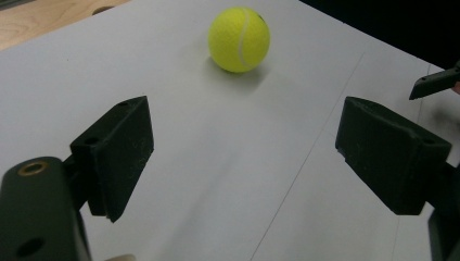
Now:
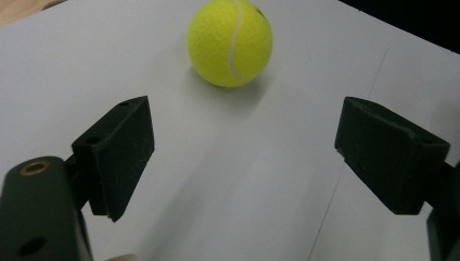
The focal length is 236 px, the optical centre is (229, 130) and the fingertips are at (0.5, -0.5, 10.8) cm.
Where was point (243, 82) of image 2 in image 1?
[248, 68]
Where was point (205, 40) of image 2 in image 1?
[222, 35]
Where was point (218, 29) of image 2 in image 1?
[231, 28]
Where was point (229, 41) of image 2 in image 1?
[239, 36]
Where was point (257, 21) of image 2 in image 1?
[259, 23]
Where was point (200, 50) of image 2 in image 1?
[217, 42]
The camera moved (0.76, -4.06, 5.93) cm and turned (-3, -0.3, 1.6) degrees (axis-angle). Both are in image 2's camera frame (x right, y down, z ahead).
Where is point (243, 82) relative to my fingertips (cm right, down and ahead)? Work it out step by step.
Same point in image 1: (248, 68)
Lens distortion: small
With the camera's turn undone = (248, 68) rotated by (3, 0.3, -1.6) degrees = (248, 54)
Disparity in y = 54 − 82 = -28 px
Pixels from centre = 54 − 130 = -76 px
Depth = (focal length × move down − pixels from centre × move ahead) / disparity = (236 × (-4.06) − (-76) × 5.93) / (-28) = (-958.16 − (-450.68)) / (-28) = -507.48 / (-28) = 18.1 cm
Right of the camera = (x − centre x) × depth / focal length = (243 − 229) × 18.1 / 236 = 1.1 cm
Down from the camera = (y − centre y) × depth / focal length = (82 − 130) × 18.1 / 236 = -3.7 cm
Offset = (right, down, depth) − fingertips = (1.1, -3.7, 18.1) − (0.5, -0.5, 10.8) = (0.6, -3.2, 7.3) cm
Between the fingers? no
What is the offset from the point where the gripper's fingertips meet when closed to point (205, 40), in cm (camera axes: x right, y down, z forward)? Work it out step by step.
Same point in image 1: (222, 35)
Lens distortion: small
With the camera's turn undone = (222, 35) rotated by (3, 0.3, -1.6) degrees = (220, 21)
Disparity in y = 21 − 40 = -19 px
Pixels from centre = 21 − 130 = -109 px
Depth = (focal length × move down − pixels from centre × move ahead) / disparity = (236 × (-4.06) − (-109) × 5.93) / (-19) = (-958.16 − (-646.37)) / (-19) = -311.79 / (-19) = 16.4 cm
Right of the camera = (x − centre x) × depth / focal length = (205 − 229) × 16.4 / 236 = -1.7 cm
Down from the camera = (y − centre y) × depth / focal length = (40 − 130) × 16.4 / 236 = -6.3 cm
Offset = (right, down, depth) − fingertips = (-1.7, -6.3, 16.4) − (0.5, -0.5, 10.8) = (-2.2, -5.8, 5.6) cm
Between the fingers? no
